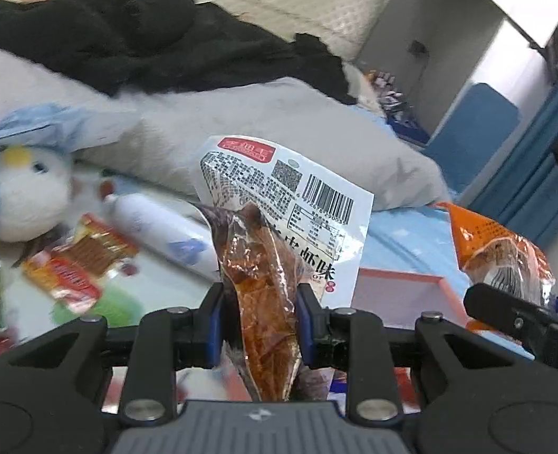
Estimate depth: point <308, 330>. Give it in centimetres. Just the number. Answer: 10.8
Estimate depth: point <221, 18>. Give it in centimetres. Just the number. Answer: 97.0
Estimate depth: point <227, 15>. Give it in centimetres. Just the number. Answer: 100.0
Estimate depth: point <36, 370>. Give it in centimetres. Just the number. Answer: 6.4
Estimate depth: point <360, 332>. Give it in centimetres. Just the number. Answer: 9.4
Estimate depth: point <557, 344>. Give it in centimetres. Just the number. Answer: 12.9
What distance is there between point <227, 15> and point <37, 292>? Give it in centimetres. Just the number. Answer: 92.3
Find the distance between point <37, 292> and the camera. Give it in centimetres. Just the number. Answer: 38.9
